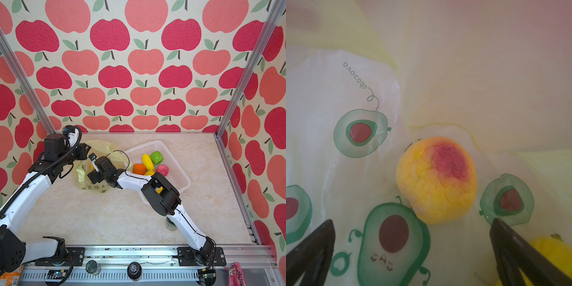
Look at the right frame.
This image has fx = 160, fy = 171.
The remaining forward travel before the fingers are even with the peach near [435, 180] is 21 mm.
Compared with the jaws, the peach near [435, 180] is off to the right.
